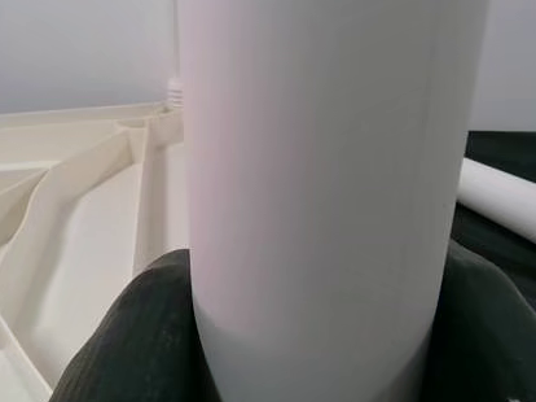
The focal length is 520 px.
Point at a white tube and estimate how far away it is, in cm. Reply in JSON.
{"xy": [332, 31], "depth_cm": 5.2}
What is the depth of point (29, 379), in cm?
22.0
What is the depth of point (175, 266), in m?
0.076
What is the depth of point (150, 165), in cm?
42.9
